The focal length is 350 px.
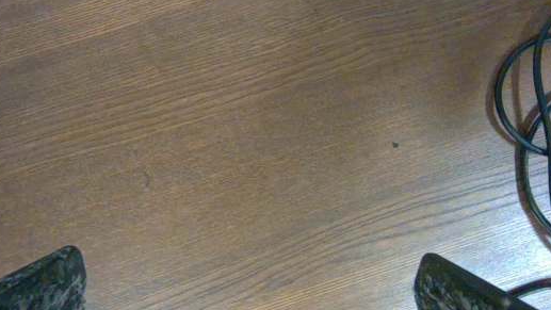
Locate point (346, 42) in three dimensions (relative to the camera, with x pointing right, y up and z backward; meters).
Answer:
(0.066, 0.106, -0.325)

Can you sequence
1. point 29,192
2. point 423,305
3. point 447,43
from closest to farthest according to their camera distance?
point 423,305, point 29,192, point 447,43

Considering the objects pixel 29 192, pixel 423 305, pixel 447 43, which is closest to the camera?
pixel 423 305

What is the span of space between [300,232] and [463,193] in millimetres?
157

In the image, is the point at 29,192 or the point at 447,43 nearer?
the point at 29,192

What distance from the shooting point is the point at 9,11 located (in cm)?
30.4

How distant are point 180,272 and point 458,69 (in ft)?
1.051

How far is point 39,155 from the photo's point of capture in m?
0.306

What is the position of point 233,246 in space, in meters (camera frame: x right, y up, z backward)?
(-0.038, -0.084, -0.317)

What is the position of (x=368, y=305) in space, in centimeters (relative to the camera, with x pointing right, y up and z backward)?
(8.5, -13.8, -32.5)

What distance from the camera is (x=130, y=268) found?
0.311m

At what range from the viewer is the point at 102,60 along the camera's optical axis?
0.310m

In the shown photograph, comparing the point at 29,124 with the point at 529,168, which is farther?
the point at 529,168

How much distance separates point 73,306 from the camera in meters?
0.087

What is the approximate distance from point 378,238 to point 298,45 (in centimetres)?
19.4

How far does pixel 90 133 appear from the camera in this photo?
0.309 m

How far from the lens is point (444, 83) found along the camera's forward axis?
33.1cm

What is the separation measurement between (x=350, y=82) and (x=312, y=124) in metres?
0.052

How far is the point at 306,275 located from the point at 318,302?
27 millimetres

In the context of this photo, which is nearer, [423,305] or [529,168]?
[423,305]

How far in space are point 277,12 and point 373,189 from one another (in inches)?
7.37

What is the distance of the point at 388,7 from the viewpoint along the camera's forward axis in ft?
1.075

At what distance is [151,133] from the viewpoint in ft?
1.025
